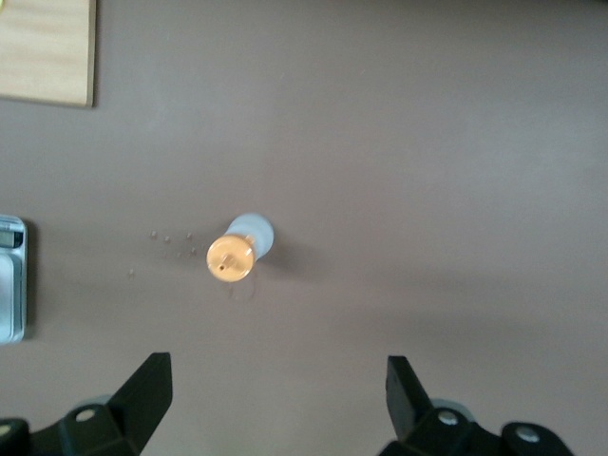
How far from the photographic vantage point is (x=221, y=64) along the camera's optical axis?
1.767ft

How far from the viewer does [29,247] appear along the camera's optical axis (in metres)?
0.59

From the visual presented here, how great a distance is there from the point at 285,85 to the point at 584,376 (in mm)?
674

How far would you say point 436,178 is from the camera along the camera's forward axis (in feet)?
1.83

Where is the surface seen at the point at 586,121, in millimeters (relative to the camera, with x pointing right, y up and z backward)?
(418, 162, -543)

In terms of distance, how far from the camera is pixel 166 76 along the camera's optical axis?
0.54 meters

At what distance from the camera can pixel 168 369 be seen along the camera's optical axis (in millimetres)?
155

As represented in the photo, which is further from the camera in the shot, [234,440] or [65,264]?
[234,440]

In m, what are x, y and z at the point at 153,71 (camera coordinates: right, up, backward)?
(-0.227, 0.234, -0.542)

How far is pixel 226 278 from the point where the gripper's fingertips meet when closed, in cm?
27.5

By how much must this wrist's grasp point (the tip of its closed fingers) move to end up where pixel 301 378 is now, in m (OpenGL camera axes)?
(0.003, -0.189, -0.449)

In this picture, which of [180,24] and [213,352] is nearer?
[180,24]

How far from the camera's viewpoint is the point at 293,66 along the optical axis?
21.15 inches

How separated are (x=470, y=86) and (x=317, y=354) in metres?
0.48

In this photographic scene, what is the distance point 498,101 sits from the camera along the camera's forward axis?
1.773 ft

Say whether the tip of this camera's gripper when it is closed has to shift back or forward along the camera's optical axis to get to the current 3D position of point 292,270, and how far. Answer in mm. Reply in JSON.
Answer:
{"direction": "forward", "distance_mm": 421}

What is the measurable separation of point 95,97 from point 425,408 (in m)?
0.62

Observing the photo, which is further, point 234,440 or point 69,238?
point 234,440

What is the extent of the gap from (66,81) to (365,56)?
0.44 meters

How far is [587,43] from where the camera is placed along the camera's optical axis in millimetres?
527

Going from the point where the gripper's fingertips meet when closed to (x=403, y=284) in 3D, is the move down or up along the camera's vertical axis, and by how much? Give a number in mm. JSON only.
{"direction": "down", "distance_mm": 28}

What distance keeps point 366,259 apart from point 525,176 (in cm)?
27.4

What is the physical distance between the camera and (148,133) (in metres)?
0.56

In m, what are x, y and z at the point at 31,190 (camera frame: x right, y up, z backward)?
(-0.432, 0.061, -0.572)

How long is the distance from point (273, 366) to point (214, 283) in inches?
6.68
